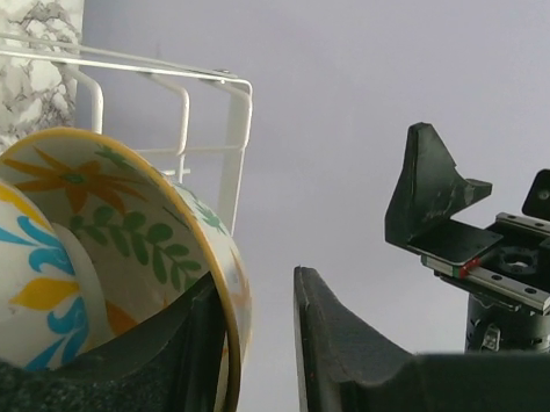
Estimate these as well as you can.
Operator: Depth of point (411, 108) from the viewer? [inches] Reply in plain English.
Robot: The distance between the lens and point (411, 108) is 21.9 inches.
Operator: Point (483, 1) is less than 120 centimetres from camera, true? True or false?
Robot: True
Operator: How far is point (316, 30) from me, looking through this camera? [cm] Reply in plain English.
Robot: From the viewpoint of this photo, point (316, 30) is 54.3 centimetres away.
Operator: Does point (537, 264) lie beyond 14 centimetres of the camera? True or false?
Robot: True
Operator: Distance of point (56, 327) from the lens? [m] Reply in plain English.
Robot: The depth of point (56, 327) is 0.107 metres.
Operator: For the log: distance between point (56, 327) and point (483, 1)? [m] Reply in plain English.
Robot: Point (56, 327) and point (483, 1) are 0.585 metres apart.
